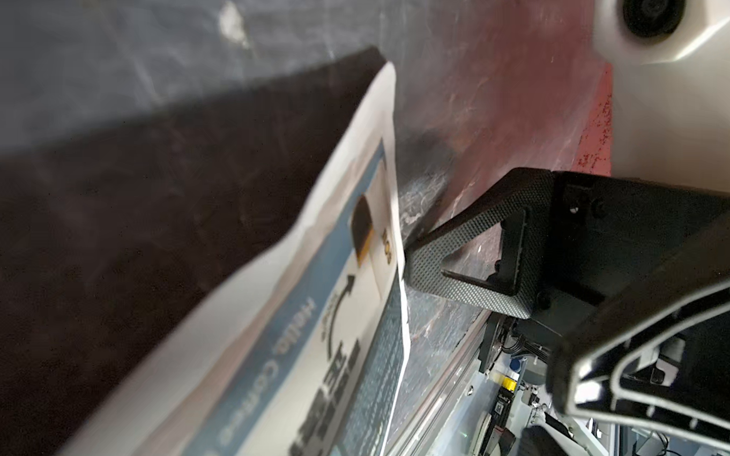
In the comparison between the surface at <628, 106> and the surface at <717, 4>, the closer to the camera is the surface at <717, 4>.
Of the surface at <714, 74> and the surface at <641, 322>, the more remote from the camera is the surface at <714, 74>.
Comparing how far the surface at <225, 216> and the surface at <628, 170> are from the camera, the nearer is the surface at <225, 216>.
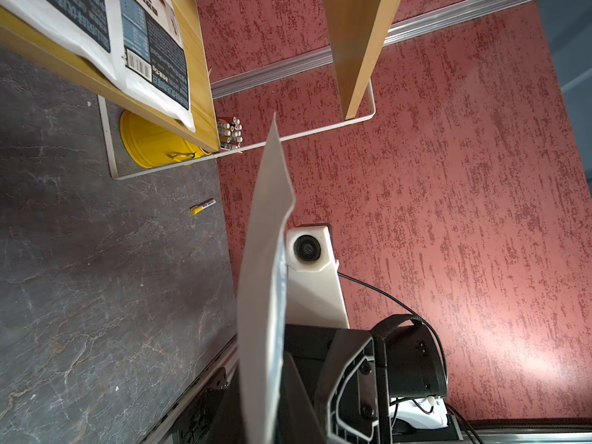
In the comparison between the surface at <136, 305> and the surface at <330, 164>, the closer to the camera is the surface at <136, 305>.
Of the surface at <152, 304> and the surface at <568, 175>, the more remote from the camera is the surface at <568, 175>.
